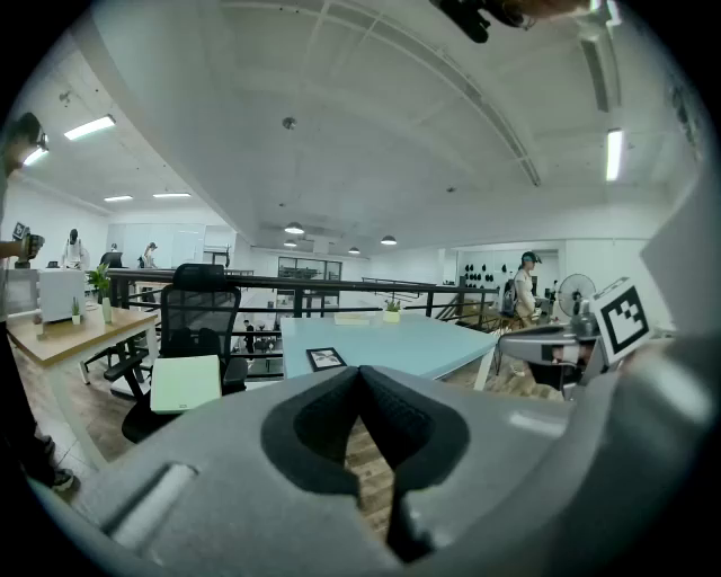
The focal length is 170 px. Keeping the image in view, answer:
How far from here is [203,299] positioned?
0.79m

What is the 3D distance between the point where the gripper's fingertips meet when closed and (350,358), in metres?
0.53

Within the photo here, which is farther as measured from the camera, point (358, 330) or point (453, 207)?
point (453, 207)

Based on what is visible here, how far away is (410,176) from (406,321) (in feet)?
11.26

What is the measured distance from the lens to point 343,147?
2.58m

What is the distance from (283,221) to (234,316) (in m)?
5.41

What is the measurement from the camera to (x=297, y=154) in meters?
2.68

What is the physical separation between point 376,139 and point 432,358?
10.849 feet

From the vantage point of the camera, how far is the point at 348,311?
54.71 inches

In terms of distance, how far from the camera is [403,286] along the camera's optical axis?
1.60 metres

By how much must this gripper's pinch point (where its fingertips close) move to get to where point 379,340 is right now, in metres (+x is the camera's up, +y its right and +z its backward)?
(-0.219, 0.084, -0.687)

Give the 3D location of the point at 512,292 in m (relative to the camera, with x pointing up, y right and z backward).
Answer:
(-0.098, 1.924, -1.733)

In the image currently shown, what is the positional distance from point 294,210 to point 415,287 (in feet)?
15.17

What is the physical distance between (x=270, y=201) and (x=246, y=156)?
1.74m

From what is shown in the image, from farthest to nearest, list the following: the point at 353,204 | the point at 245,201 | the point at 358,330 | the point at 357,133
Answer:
the point at 353,204, the point at 245,201, the point at 357,133, the point at 358,330

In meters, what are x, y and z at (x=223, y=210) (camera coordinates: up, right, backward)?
(1.402, -2.558, -2.535)

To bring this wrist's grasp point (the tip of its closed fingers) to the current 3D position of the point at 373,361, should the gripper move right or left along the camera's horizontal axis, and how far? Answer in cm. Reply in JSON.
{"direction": "right", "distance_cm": 4.1}

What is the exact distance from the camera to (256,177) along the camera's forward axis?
3062mm

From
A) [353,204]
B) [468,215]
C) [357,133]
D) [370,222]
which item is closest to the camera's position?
[357,133]

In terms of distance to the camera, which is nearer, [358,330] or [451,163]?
[358,330]

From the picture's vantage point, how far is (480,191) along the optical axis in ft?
10.59

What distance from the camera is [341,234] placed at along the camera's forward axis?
22.185ft

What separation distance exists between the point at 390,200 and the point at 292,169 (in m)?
2.56

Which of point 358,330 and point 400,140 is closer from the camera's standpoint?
point 358,330

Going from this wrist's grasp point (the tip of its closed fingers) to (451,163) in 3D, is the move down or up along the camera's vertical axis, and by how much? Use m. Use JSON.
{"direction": "up", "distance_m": 2.429}

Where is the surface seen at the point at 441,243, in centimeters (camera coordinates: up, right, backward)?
(129.2, 255.8, -500.4)

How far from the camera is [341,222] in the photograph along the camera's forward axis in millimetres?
5770
